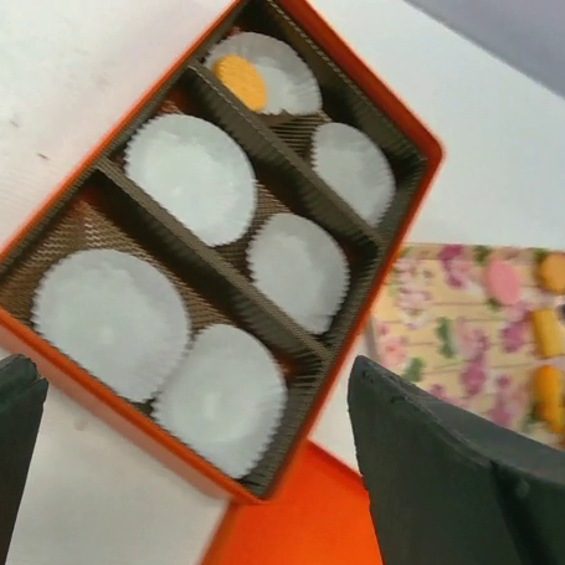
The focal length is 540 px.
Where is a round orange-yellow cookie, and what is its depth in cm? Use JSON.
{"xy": [239, 75], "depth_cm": 40.1}
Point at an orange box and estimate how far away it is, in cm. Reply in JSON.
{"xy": [99, 193], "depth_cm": 32.1}
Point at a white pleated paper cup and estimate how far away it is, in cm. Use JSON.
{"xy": [111, 316], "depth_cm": 33.1}
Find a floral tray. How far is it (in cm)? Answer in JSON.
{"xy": [453, 340], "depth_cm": 46.5}
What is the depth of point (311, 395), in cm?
33.4
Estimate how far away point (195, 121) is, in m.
0.369
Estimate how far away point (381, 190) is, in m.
0.445
